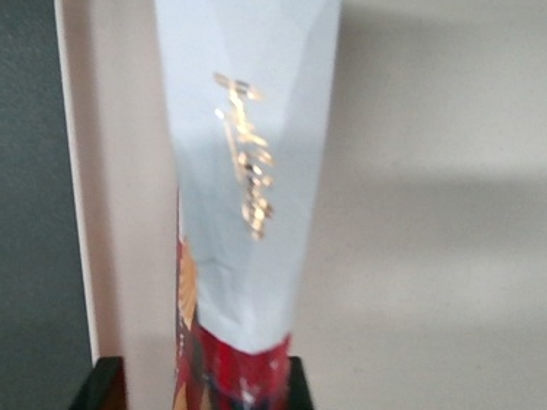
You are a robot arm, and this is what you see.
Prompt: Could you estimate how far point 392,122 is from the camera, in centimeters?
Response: 21.9 cm

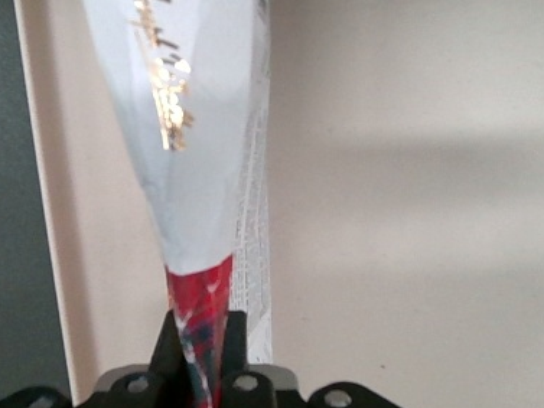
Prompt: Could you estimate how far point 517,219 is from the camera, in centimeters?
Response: 25.4 cm

